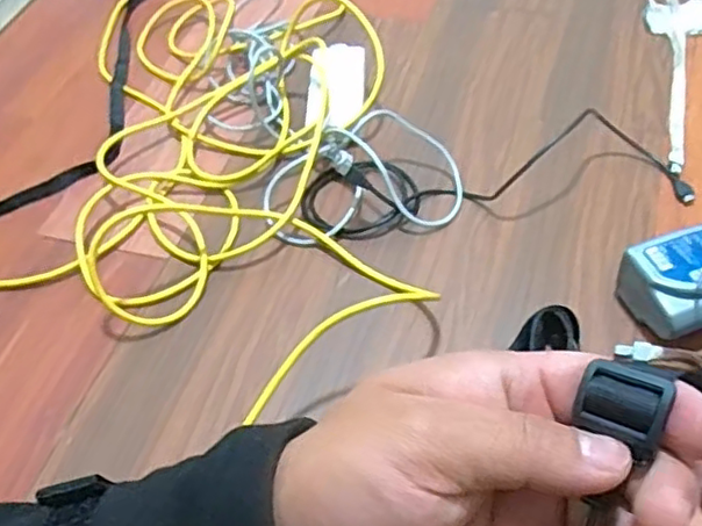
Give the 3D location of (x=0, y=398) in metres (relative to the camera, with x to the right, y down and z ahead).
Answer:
(-0.374, 0.150, 0.797)

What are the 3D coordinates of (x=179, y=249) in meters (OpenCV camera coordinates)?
(-0.207, -0.013, 0.908)

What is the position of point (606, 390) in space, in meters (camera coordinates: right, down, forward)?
(0.071, 0.036, 0.189)

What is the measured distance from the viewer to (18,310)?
863mm

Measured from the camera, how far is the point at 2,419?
0.787 meters

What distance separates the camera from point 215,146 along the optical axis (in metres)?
1.021

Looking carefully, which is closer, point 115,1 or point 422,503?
point 422,503

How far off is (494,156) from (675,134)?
241mm

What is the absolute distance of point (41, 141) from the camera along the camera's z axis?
107.6cm

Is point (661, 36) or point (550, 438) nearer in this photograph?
point (550, 438)

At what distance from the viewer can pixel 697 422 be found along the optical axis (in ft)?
0.582

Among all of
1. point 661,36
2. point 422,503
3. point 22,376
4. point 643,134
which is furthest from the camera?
point 661,36

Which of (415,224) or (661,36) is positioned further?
(661,36)

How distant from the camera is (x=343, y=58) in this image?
1049 millimetres

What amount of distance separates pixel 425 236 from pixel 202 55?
47.2 centimetres

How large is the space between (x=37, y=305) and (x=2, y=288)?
55mm

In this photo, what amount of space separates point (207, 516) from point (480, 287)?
0.662 m

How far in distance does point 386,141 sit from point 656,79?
1.322ft

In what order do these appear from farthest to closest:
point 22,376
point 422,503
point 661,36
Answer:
point 661,36
point 22,376
point 422,503

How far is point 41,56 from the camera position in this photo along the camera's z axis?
46.46 inches

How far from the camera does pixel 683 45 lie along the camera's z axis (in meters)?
1.050

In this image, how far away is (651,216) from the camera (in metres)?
0.850

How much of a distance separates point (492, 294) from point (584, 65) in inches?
17.04
